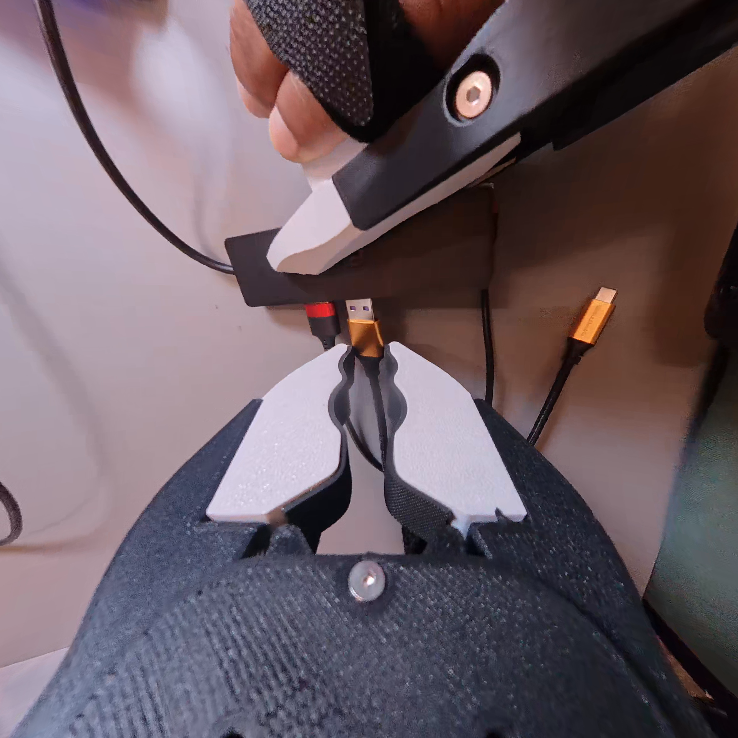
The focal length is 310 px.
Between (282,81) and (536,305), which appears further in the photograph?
(536,305)

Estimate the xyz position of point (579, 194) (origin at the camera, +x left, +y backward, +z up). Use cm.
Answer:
(-9.8, -14.4, 8.1)

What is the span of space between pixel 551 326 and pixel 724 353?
93 millimetres

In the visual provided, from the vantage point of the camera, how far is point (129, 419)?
0.17m

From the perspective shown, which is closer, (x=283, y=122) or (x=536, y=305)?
(x=283, y=122)

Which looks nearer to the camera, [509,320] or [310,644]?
[310,644]

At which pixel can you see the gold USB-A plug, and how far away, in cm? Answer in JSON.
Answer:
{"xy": [362, 331], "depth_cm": 13.8}

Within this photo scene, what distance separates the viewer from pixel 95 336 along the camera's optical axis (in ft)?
0.52

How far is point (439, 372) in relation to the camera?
0.352 feet

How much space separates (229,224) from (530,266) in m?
0.15

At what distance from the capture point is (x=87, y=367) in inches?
6.35

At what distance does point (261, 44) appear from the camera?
70 mm

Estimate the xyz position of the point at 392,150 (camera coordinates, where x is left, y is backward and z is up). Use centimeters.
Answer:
(-0.5, -6.7, 4.7)

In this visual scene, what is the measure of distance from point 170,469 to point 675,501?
0.972 ft

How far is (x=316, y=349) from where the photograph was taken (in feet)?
0.53

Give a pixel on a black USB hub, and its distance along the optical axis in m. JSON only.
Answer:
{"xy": [399, 259], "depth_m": 0.110}

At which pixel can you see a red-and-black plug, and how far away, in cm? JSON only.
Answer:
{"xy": [321, 319], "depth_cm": 13.7}

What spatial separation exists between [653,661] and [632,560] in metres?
0.21

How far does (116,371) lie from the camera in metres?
0.16

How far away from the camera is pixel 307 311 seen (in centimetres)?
13.7
